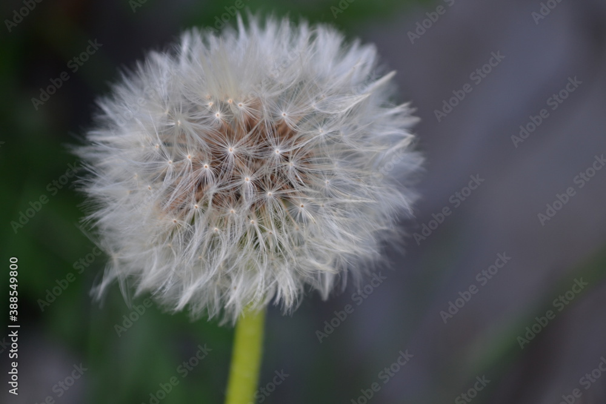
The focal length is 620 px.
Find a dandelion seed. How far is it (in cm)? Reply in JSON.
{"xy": [219, 191], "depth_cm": 7.9}
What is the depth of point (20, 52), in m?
0.10
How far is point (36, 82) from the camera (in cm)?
10.6
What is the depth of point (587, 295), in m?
0.11
